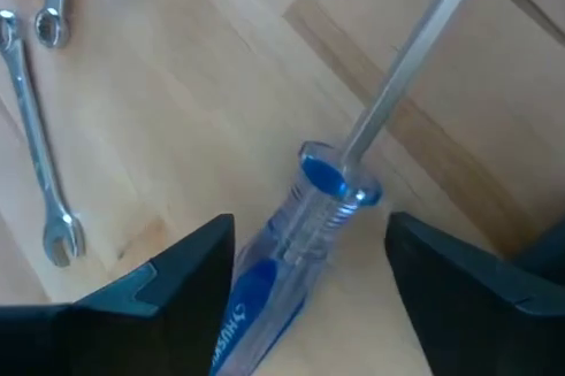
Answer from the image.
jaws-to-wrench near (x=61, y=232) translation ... left: 10 cm, then down: 2 cm, then forward: 3 cm
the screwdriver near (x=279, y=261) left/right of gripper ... left
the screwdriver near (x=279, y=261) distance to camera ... 9 cm
